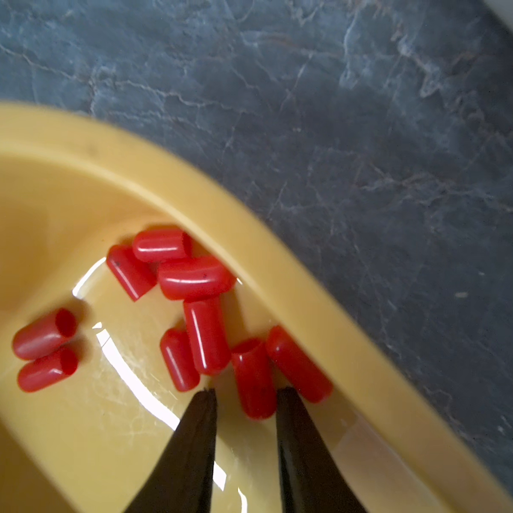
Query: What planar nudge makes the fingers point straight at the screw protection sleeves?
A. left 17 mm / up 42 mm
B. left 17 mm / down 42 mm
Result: A. left 17 mm / up 42 mm
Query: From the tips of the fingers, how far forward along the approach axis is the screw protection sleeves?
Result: 11 mm.
